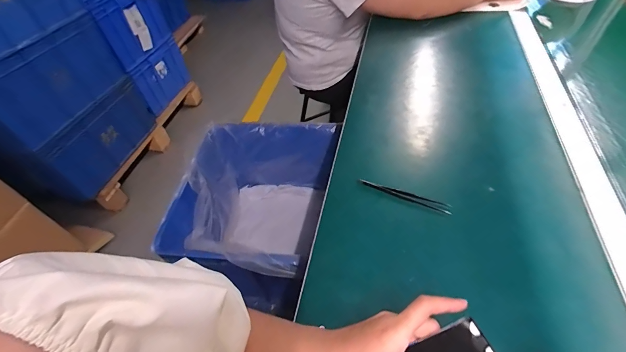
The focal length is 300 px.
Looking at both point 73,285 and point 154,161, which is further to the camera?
point 154,161

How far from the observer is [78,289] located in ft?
0.56

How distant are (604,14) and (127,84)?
204.0 cm

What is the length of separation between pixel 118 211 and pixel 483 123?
155.3 cm

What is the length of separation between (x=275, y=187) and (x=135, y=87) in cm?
96.1

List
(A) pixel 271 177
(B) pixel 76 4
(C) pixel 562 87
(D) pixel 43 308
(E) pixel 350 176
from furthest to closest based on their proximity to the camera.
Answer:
(B) pixel 76 4 → (A) pixel 271 177 → (C) pixel 562 87 → (E) pixel 350 176 → (D) pixel 43 308

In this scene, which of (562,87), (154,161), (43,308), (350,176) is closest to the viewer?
(43,308)

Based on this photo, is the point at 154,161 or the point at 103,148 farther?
the point at 154,161

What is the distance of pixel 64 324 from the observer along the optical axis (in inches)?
6.68

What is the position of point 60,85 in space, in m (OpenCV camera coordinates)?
(-0.950, -0.340, 1.125)

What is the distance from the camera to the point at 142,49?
1488 millimetres

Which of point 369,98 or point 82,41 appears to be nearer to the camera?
point 369,98

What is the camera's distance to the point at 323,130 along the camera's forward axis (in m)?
0.84

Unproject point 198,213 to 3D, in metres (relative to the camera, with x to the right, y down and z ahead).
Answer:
(-0.289, 0.094, 0.753)

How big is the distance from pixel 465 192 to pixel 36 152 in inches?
56.21

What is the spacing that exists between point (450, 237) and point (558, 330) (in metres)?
0.14

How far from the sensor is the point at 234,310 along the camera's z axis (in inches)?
10.91

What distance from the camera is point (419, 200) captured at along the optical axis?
430 millimetres

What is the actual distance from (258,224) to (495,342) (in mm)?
742

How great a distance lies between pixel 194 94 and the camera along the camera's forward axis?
1902 millimetres

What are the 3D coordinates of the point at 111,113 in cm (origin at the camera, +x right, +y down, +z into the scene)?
(-88.3, -27.2, 131.5)

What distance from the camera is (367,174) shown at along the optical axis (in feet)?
1.53

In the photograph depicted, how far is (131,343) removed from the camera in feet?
0.67
